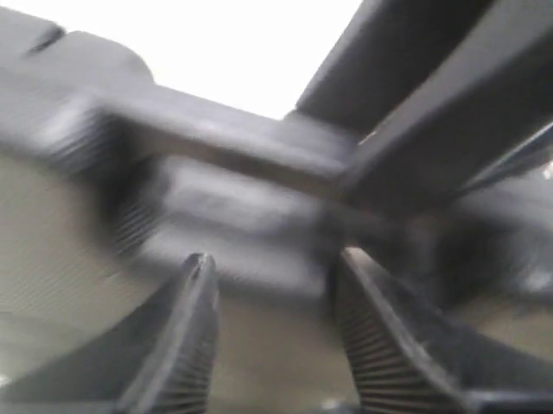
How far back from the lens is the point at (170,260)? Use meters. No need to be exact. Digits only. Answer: 0.15
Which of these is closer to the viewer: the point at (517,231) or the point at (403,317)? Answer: point at (403,317)
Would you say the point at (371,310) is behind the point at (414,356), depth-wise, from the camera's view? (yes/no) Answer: yes
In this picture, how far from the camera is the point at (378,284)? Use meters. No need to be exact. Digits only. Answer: 0.09
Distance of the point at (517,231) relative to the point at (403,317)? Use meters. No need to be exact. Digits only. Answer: 0.07
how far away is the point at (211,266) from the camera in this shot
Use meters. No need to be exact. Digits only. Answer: 0.11
